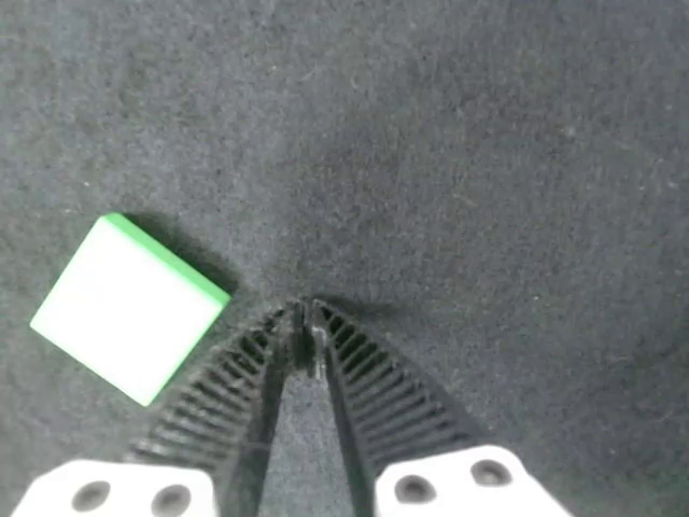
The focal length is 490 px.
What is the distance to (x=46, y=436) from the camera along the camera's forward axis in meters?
0.137

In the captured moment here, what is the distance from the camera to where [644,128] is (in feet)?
0.364

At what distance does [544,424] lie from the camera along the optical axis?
0.126 meters

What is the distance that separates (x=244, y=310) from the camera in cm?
12.5

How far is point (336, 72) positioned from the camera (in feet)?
0.367

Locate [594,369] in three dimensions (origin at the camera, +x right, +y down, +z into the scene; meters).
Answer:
(0.064, 0.030, 0.123)

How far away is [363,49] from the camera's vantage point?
11.1 centimetres

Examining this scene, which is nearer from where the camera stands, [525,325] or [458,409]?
[458,409]

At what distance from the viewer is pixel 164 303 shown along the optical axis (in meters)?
0.117

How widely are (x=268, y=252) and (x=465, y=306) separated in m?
0.051

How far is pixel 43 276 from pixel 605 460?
6.03 inches

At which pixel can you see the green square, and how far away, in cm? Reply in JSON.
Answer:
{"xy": [129, 308], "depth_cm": 11.8}

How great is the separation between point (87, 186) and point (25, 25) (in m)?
0.040

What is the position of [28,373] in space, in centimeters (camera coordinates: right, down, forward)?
(-8.4, 3.3, 13.3)

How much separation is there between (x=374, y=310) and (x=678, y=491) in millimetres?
94

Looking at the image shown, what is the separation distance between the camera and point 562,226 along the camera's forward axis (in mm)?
116

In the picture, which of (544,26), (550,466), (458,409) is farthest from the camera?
(550,466)

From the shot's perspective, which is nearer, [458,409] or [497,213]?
[458,409]
